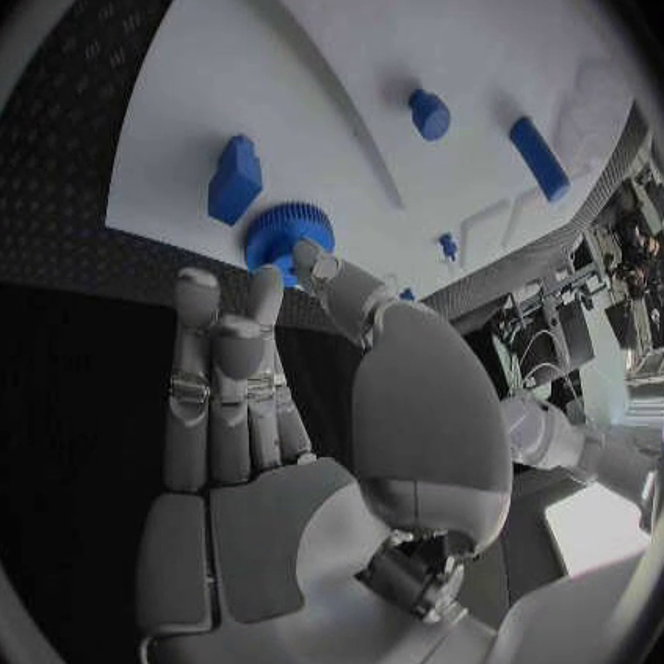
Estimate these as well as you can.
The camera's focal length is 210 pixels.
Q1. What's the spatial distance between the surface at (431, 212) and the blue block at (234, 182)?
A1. A straight line from the surface at (431, 212) to the blue block at (234, 182) would be 146 mm long.

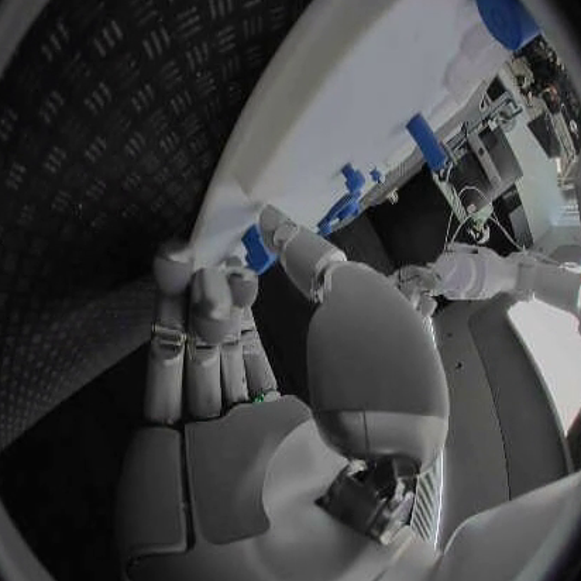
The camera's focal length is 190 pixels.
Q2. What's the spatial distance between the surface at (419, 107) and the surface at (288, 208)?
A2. A straight line from the surface at (419, 107) to the surface at (288, 208) would be 117 mm long.

